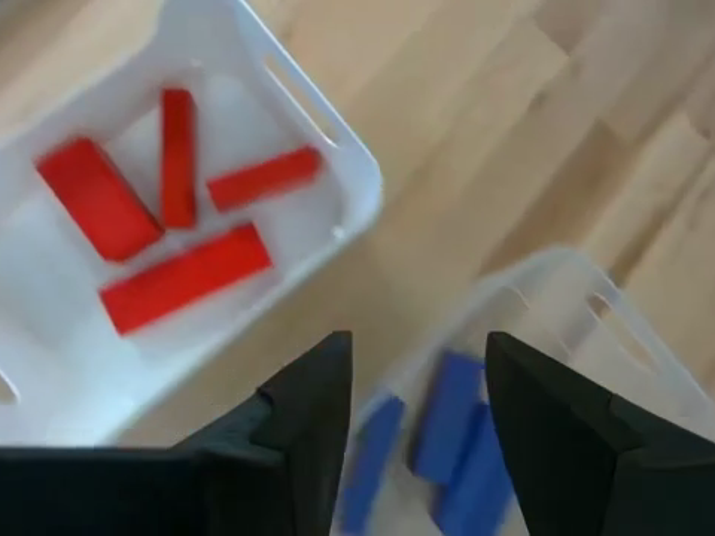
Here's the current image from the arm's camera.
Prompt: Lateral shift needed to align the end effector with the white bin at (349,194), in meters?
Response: left by 0.032 meters

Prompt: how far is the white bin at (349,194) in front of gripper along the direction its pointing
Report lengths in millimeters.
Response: 205 millimeters

